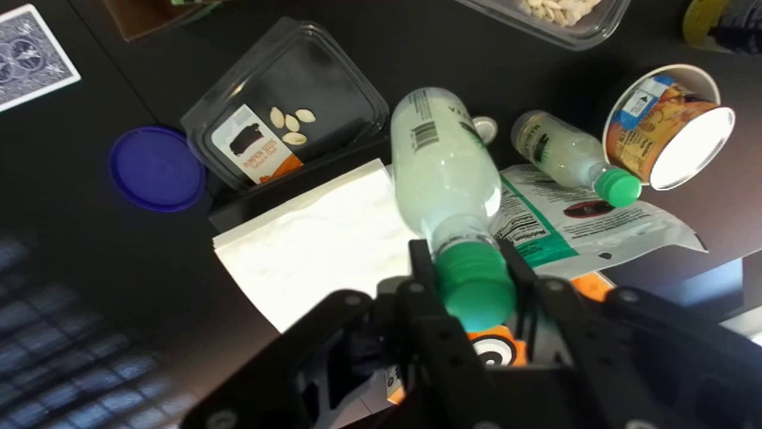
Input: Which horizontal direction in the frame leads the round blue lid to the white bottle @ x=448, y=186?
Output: Right
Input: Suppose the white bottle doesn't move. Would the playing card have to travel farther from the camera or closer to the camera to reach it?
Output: Closer
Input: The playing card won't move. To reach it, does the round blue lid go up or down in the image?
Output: Up
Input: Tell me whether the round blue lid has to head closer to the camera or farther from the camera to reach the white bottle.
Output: Closer
